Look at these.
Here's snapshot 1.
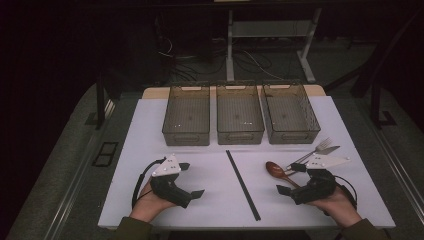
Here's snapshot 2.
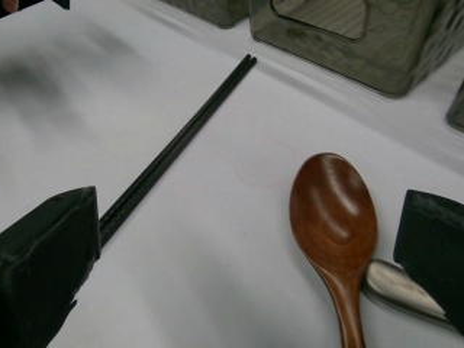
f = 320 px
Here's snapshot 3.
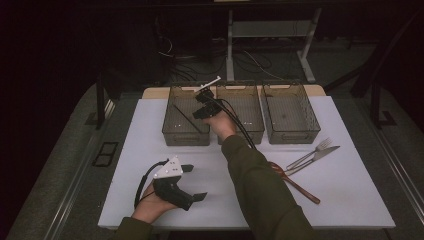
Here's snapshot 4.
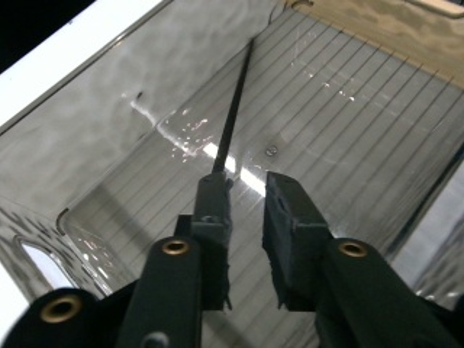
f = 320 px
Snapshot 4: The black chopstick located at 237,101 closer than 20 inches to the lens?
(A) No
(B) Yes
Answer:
B
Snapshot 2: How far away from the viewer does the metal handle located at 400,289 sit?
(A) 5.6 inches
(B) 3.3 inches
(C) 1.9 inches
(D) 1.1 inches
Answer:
A
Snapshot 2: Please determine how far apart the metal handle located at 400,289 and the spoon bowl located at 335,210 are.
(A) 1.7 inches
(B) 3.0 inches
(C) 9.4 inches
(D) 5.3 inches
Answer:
A
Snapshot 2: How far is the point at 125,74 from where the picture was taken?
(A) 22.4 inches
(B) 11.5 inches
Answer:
B
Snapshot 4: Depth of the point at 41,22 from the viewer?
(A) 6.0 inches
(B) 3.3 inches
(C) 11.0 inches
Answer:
C
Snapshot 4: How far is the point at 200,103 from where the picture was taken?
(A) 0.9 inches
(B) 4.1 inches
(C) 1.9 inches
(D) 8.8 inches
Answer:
D
